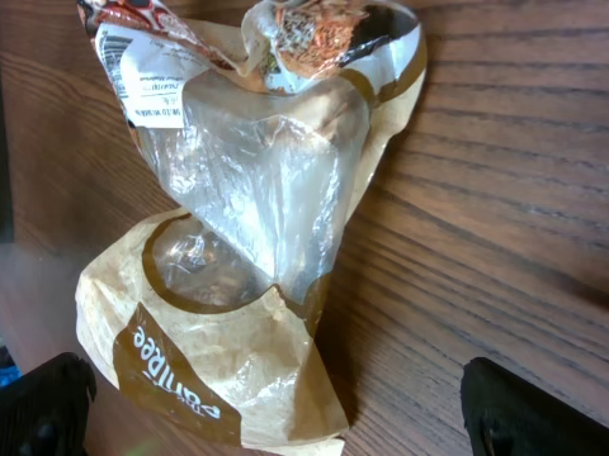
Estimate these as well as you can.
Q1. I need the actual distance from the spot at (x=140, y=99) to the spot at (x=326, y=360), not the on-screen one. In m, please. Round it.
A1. ~0.13 metres

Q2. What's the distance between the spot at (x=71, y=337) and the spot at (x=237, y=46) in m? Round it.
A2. ~0.35 metres

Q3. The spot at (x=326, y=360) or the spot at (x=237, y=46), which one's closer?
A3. the spot at (x=237, y=46)

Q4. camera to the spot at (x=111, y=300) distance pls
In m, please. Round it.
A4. ~0.17 metres

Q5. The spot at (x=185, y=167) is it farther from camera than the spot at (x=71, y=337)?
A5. no

